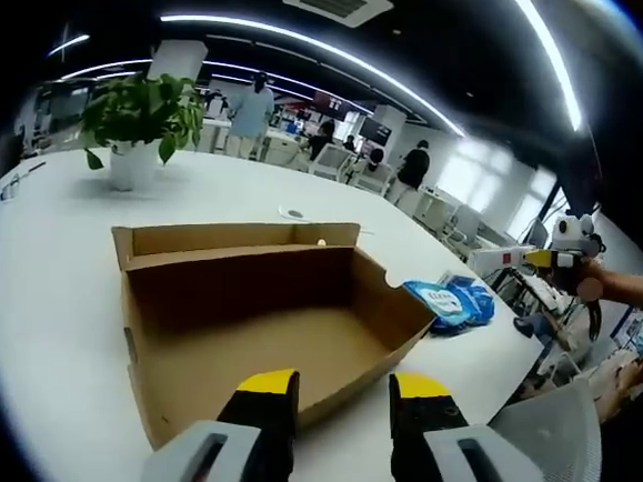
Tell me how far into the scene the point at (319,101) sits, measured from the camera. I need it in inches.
109.1 inches.

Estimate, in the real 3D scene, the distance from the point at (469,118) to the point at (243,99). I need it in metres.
4.075 metres.

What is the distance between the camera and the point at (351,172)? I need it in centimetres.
321.8 centimetres.

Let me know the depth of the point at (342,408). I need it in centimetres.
19.7 centimetres.

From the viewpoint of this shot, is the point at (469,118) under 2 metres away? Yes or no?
No.

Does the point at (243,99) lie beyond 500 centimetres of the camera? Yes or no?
No.

